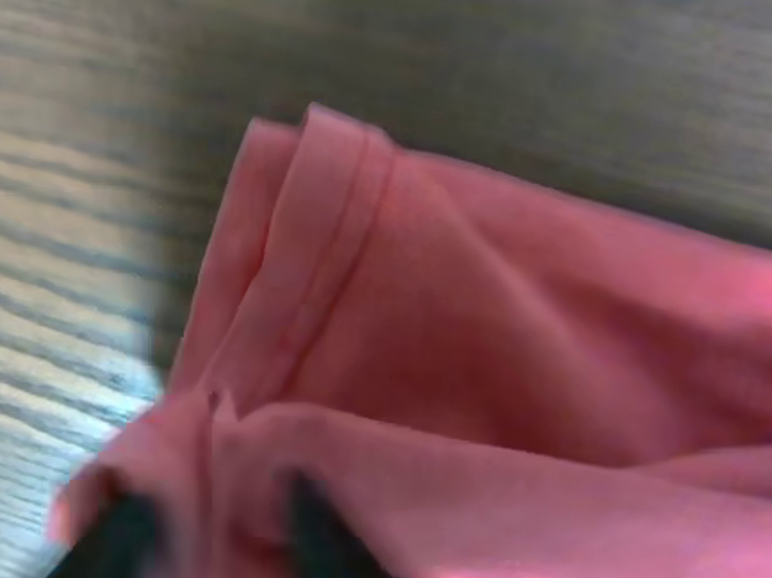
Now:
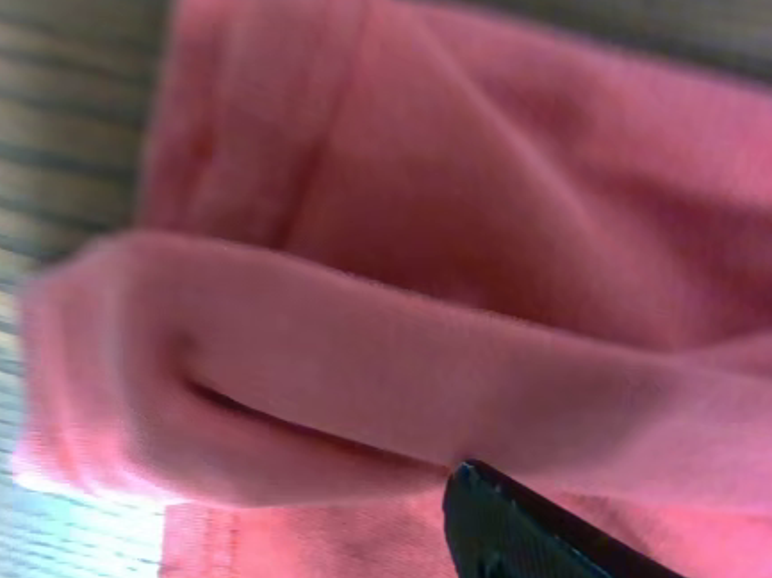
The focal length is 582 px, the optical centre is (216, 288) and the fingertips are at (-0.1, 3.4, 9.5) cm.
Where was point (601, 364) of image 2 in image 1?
[592, 483]
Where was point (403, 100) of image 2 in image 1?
[418, 244]
